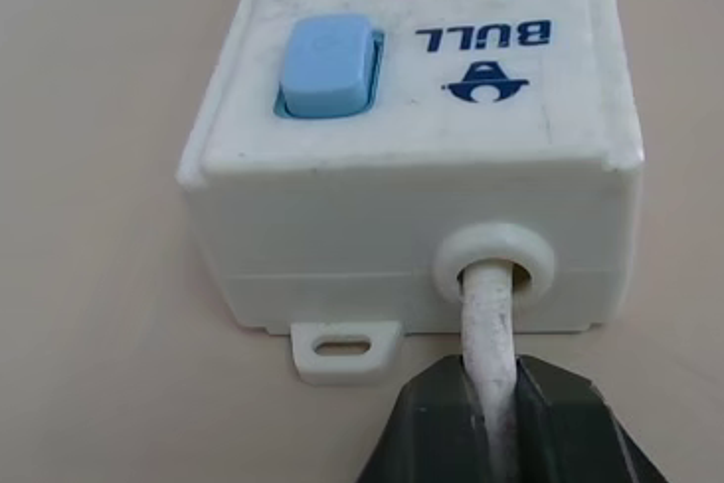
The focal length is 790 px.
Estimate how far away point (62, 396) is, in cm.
12.1
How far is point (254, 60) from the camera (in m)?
0.110
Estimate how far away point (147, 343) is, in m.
0.125
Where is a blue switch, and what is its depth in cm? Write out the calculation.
Location: (329, 60)
Edge pixels: (283, 66), (376, 66)
Apparent size = 376 − 283 = 93 px
Actual size ≈ 1.2 cm
Depth = focal length × actual size ÷ apparent size = 790 × 1.2 ÷ 93 = 10.2 cm
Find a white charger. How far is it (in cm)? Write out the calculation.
Location: (418, 111)
Edge pixels: (189, 138), (623, 58)
Apparent size = √((623 − 189)² + (138 − 58)²) = 441 px
Actual size ≈ 5.8 cm
Depth = focal length × actual size ÷ apparent size = 790 × 5.8 ÷ 441 = 10.4 cm
